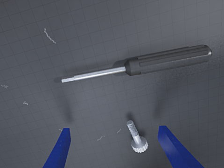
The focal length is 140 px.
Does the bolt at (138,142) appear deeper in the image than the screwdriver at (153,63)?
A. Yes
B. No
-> A
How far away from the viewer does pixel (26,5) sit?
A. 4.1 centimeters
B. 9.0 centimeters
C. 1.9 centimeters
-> B
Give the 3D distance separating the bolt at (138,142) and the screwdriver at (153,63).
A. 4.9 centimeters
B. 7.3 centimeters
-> B
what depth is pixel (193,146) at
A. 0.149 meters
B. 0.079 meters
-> A
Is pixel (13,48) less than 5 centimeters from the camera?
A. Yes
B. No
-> B
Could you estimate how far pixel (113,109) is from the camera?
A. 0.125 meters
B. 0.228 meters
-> A
